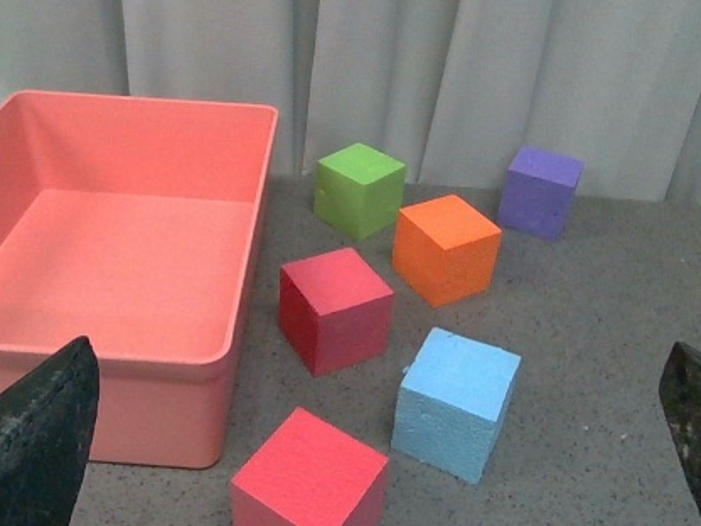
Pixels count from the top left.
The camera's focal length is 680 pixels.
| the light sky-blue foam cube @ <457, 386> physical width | 2.4 in |
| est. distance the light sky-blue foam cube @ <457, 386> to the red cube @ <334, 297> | 4.2 in |
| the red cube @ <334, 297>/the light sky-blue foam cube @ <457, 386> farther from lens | the red cube |
